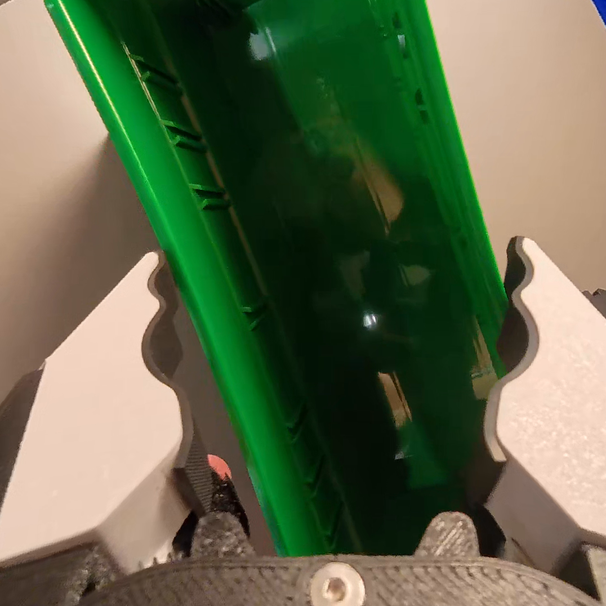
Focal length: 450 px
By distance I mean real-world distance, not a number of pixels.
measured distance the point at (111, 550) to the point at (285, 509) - 4.1 in.
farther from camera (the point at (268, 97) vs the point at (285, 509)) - The point at (268, 97).
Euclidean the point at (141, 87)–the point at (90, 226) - 6.7 in.
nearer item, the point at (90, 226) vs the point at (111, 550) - The point at (111, 550).
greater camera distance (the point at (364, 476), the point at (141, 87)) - The point at (364, 476).
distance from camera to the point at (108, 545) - 2.5 in.
